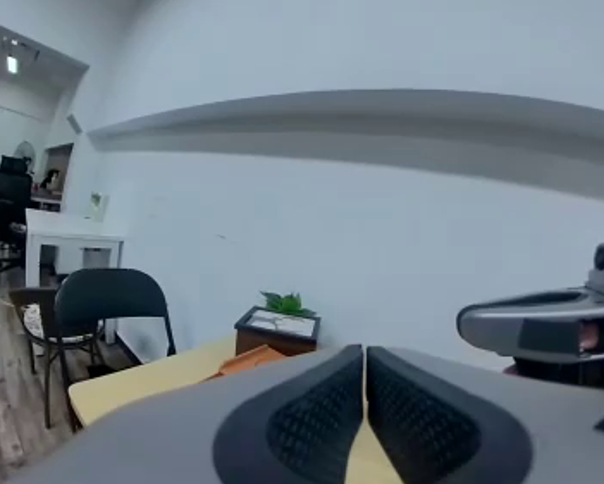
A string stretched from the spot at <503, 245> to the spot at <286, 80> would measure 80.4 cm.
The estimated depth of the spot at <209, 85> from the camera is 98.3 cm.
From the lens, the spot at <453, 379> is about 7.0 cm away.
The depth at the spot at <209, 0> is 114.1 cm.
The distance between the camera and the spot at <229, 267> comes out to 107.8 cm.
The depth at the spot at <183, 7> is 133.5 cm.
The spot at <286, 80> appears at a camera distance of 73.8 cm.
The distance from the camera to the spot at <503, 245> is 53.7 cm.
